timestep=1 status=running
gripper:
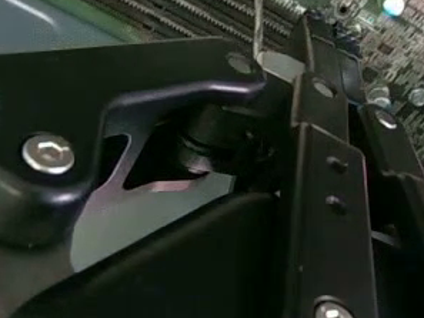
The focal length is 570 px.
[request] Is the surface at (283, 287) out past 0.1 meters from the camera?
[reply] No
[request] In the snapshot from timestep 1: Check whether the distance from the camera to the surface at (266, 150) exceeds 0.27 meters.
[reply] No
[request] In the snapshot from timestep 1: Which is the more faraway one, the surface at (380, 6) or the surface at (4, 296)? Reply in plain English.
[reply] Checking the surface at (380, 6) against the surface at (4, 296), the farther from the camera turns out to be the surface at (380, 6).
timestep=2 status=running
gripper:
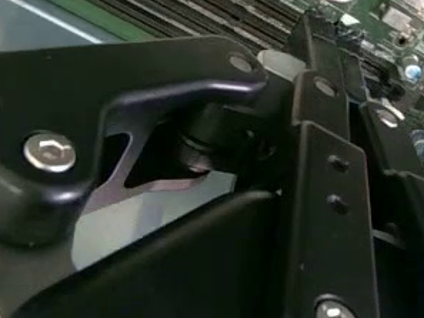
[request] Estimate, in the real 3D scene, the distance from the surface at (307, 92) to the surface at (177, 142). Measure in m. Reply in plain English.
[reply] The Euclidean distance from the surface at (307, 92) to the surface at (177, 142) measures 0.028 meters.
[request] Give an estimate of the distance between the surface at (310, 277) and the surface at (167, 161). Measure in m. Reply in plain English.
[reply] Taking depth into account, the surface at (310, 277) and the surface at (167, 161) are 0.049 meters apart.
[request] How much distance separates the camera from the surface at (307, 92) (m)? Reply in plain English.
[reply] Along the camera's viewing axis, the surface at (307, 92) is 0.113 meters out.
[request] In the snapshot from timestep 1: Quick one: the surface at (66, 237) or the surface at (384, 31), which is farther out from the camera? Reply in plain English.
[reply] Comparing the surface at (66, 237) and the surface at (384, 31), the more distant object is the surface at (384, 31).
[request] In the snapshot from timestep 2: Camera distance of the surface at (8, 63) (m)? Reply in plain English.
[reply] Seen from the camera, the surface at (8, 63) lies at a depth of 0.086 meters.
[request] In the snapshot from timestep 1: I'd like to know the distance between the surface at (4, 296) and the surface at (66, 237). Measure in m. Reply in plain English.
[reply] A straight line from the surface at (4, 296) to the surface at (66, 237) would be 0.012 meters long.
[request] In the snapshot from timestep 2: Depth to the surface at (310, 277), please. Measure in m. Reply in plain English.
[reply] Relative to the camera, the surface at (310, 277) sits at a depth of 0.068 meters.
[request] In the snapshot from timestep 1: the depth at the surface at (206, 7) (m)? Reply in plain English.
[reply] The camera is separated from the surface at (206, 7) by 0.213 meters.
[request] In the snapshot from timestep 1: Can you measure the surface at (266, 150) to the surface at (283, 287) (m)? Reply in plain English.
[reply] The surface at (266, 150) and the surface at (283, 287) sit about 0.047 meters from each other.
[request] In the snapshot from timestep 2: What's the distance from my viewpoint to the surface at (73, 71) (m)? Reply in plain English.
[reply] Relative to the camera, the surface at (73, 71) sits at a depth of 0.090 meters.
